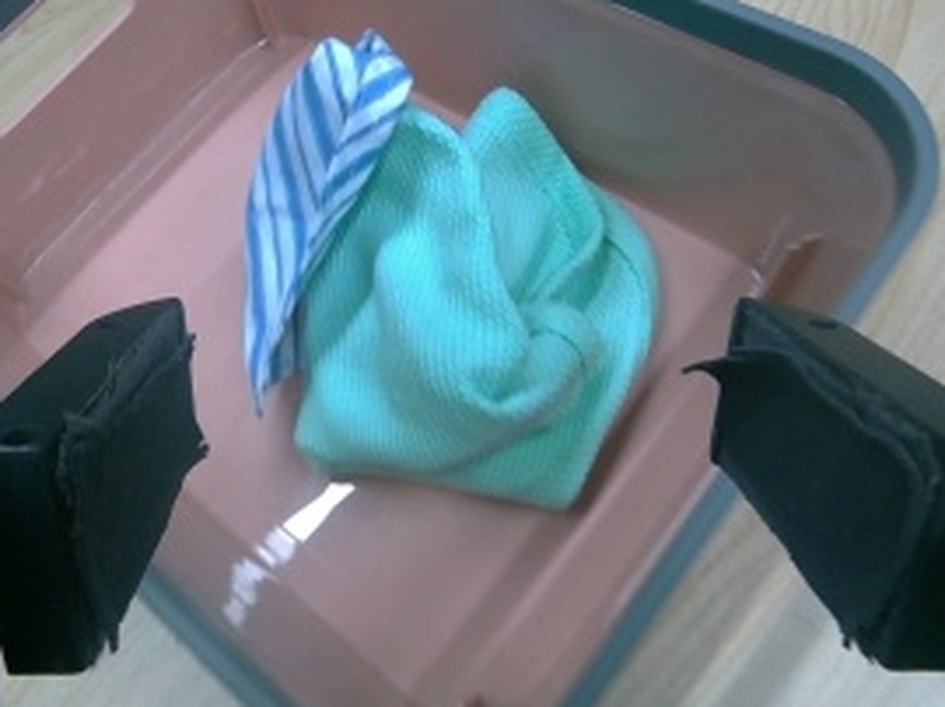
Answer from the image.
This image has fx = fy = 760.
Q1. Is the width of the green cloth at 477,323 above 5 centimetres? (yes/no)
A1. yes

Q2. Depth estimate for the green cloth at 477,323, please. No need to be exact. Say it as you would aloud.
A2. twenty-two centimetres

